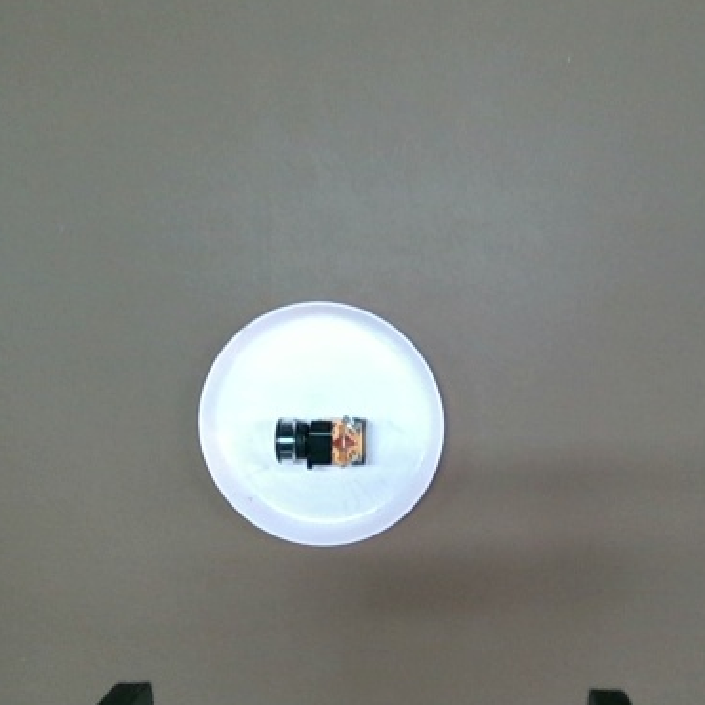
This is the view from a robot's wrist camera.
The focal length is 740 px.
Q1. will need to grip the plate at 309,361, how wide is it
I need it in mm. No need to be exact.
A1. 186 millimeters.

Q2. What's the depth to the plate at 309,361 in mm? No need to be exact.
A2. 563 millimeters.

